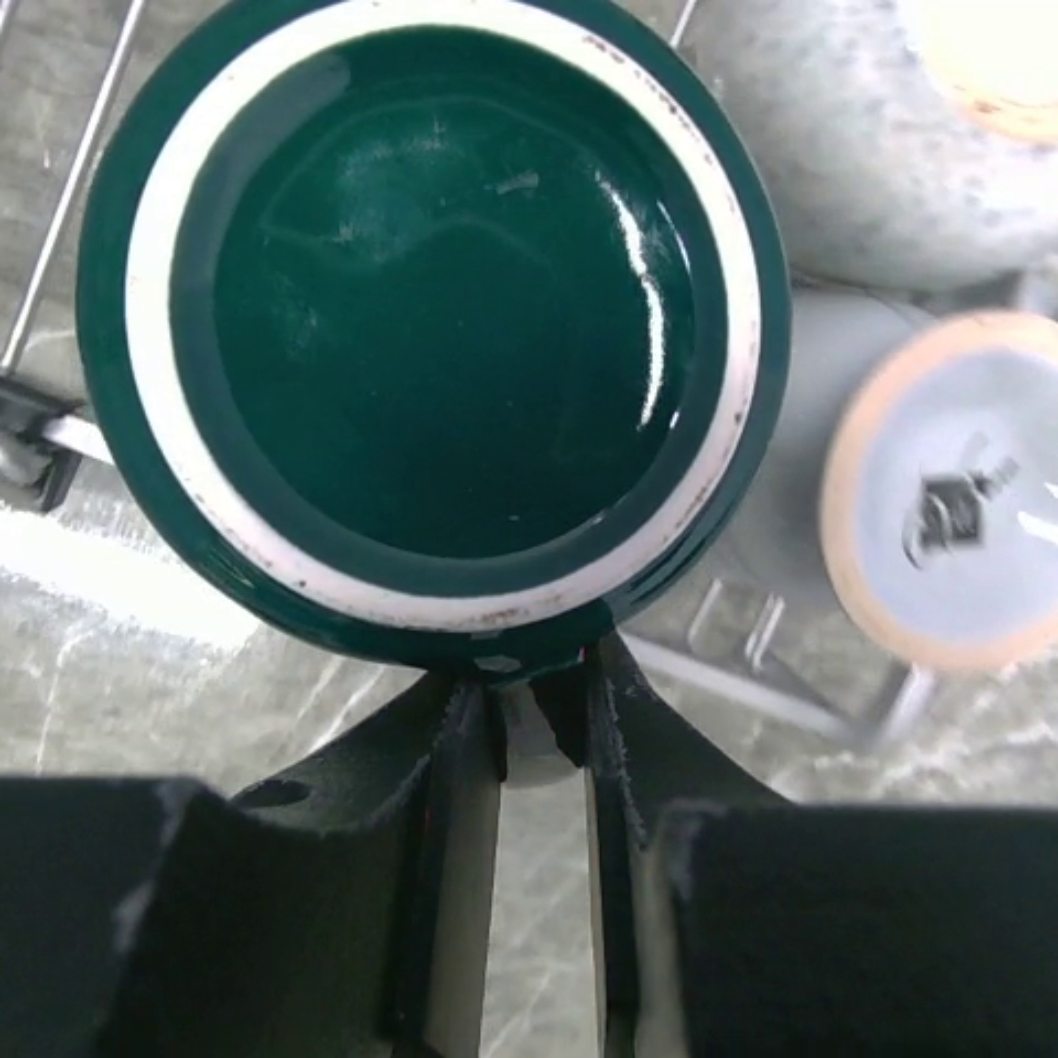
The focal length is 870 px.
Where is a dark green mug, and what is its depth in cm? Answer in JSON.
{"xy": [433, 274], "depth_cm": 11.3}
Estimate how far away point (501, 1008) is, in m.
0.315
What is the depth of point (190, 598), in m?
0.264
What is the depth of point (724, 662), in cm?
30.7
